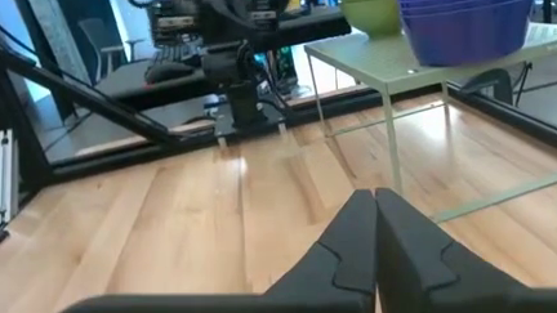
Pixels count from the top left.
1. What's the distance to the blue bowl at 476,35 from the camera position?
I'd say 33.7 centimetres.
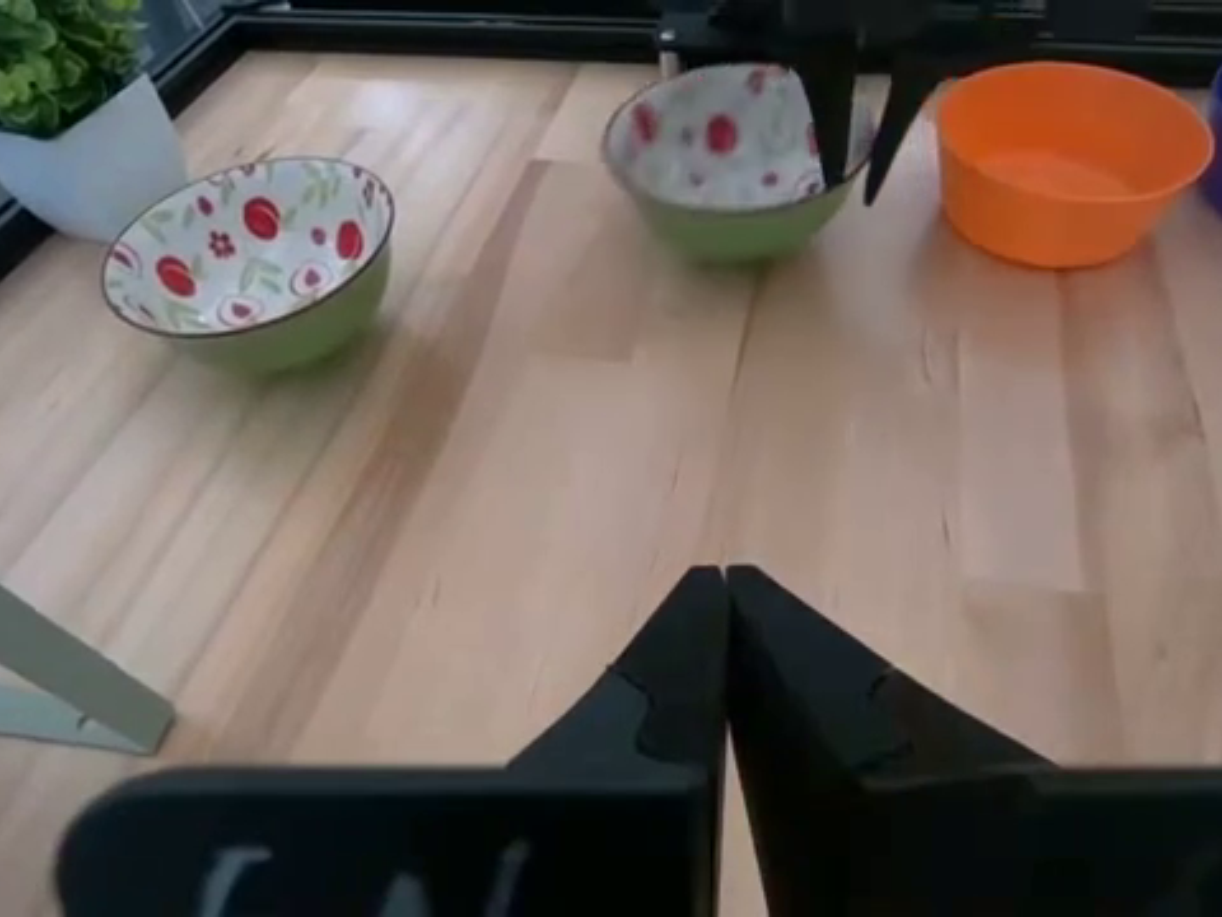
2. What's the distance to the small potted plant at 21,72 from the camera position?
I'd say 35.5 centimetres.
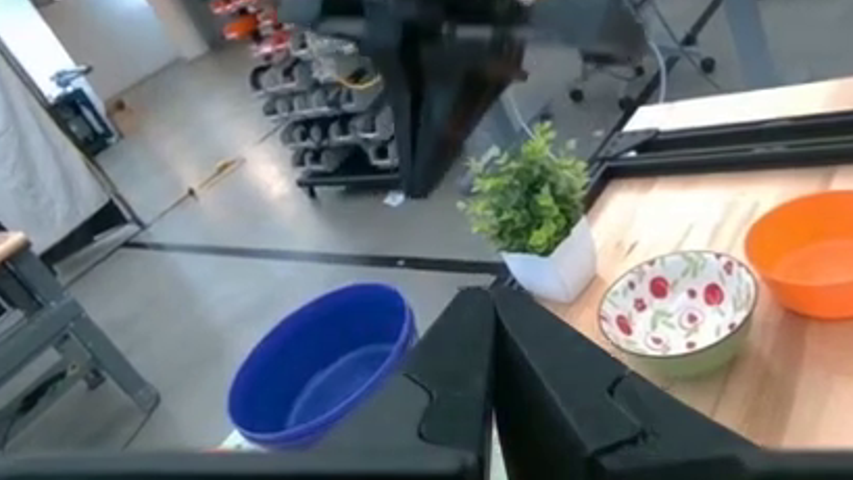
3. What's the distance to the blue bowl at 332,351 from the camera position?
I'd say 44.2 centimetres.
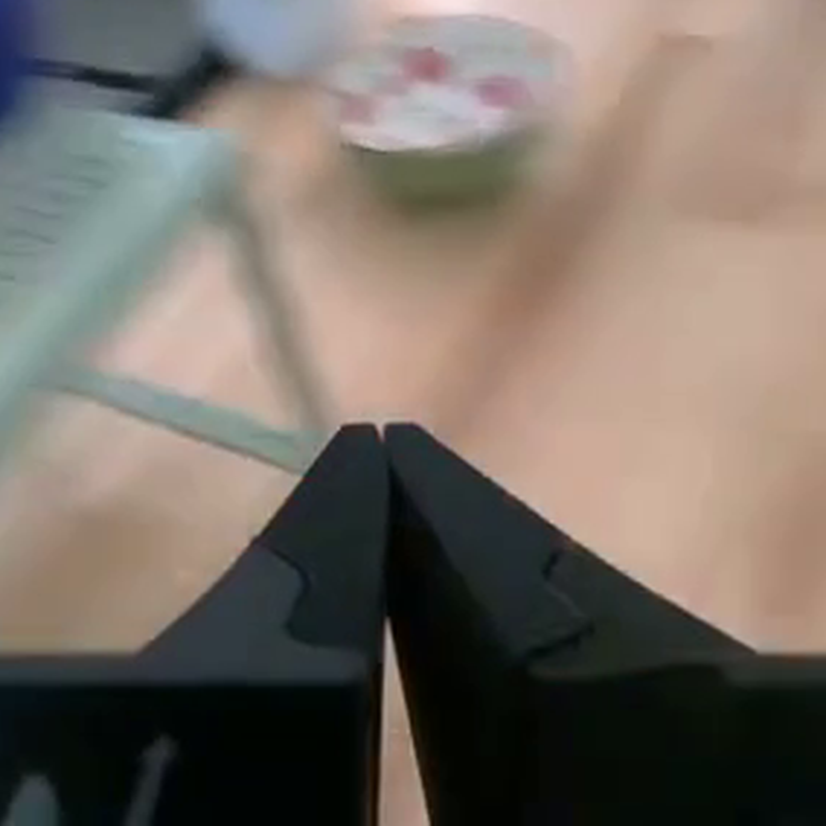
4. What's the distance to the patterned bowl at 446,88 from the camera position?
I'd say 50.3 centimetres.
